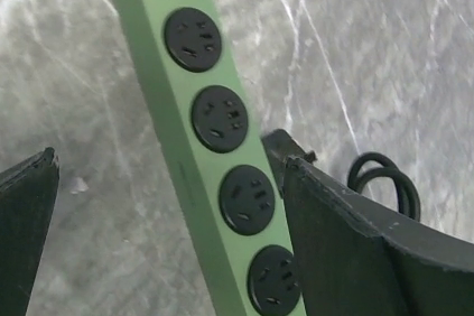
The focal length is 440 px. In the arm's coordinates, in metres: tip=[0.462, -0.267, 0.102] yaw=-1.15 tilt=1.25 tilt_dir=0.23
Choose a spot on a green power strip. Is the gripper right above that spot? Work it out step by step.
Green power strip: at (216, 160)
Spot straight below the gripper: (91, 193)
Error right in the image ≈ 0.056 m
Error up in the image ≈ 0.018 m
Image right, in the arm's axes = (cos(yaw), sin(yaw)) = (cos(-1.15), sin(-1.15)) = (0.408, -0.913)
Image up, in the arm's axes = (-sin(yaw), cos(yaw)) = (0.913, 0.408)
Move = error right · image right + error up · image up = 0.056 · (0.408, -0.913) + 0.018 · (0.913, 0.408) = (0.039, -0.044) m
Goal = tip + move = (0.462, -0.267) + (0.039, -0.044) = (0.501, -0.311) m
Distance to move = √(0.039² + (-0.044)²) = 0.059 m
Lined up (within 0.02 m)? 0.059 ≥ 0.02, so no
